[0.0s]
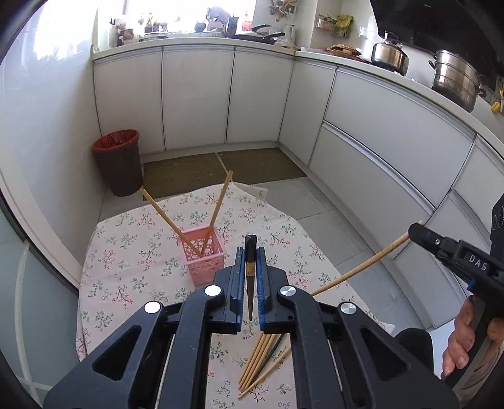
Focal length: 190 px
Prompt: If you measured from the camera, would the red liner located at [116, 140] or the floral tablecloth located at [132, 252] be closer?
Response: The floral tablecloth

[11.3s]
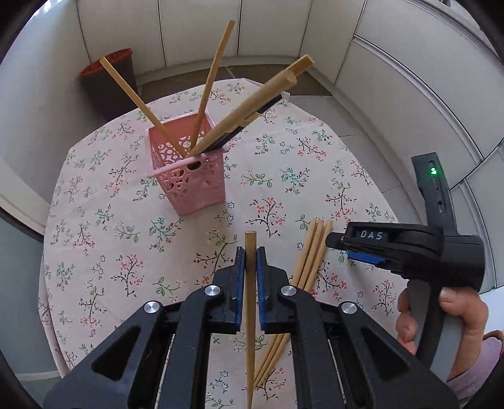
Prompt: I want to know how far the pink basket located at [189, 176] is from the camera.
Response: 18.5 centimeters

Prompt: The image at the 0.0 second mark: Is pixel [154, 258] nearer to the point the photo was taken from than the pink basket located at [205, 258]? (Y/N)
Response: N

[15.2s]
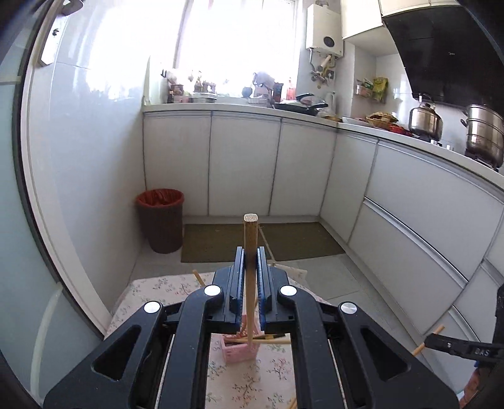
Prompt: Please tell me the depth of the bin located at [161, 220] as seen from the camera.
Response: 88.6 centimeters

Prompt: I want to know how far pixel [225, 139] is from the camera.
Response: 104.8 centimeters

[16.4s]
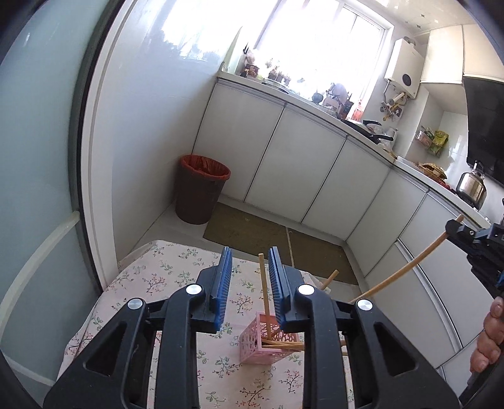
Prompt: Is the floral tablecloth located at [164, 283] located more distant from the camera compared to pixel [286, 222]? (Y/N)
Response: N

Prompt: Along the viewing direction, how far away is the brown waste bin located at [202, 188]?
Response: 88.7 centimeters

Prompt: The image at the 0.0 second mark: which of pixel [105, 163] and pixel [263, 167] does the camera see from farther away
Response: Pixel [263, 167]

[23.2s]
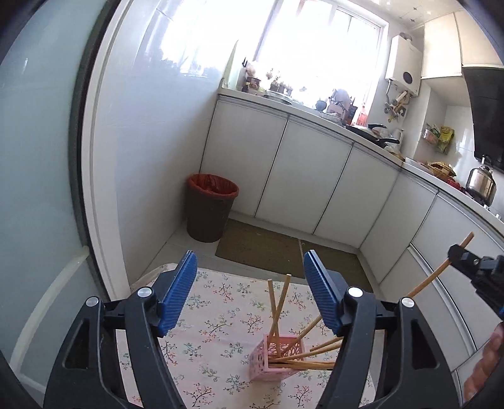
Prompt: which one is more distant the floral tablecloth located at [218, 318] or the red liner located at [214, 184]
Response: The red liner

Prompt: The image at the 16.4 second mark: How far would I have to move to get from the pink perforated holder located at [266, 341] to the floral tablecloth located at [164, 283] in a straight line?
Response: 24.7 centimeters

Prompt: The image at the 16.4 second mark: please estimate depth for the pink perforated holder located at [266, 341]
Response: 27.8 centimeters

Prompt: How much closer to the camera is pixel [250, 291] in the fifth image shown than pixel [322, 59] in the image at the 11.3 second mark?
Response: 31.4 centimeters

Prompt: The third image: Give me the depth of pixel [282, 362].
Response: 32.3 centimeters

